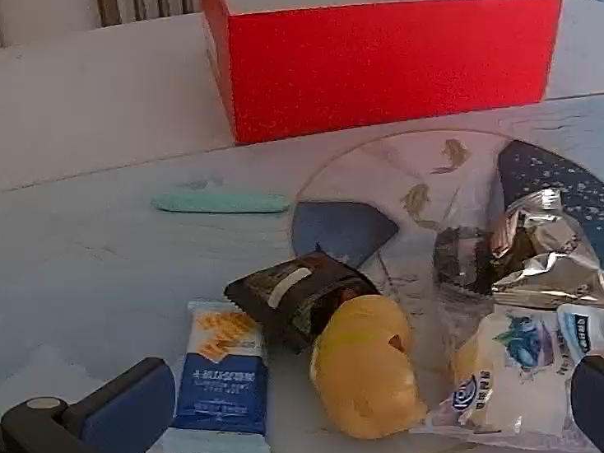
<question>Imagine looking back at the camera from the far side of the scene. Would the silver foil pack at pixel (536,256) be on your right or left compared to the yellow bun at pixel (368,367)?
1: right 2: left</question>
<answer>2: left</answer>
<question>Is a rightward move in the image the correct choice for getting from the yellow bun at pixel (368,367) to the silver foil pack at pixel (536,256)?
1: yes 2: no</question>
<answer>1: yes</answer>
